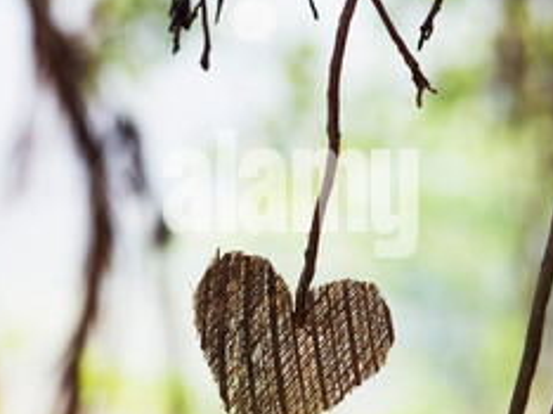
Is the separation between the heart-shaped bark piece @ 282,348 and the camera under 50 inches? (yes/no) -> yes
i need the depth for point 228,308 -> 31.8 inches
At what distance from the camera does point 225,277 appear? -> 31.7 inches
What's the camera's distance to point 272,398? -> 31.9 inches
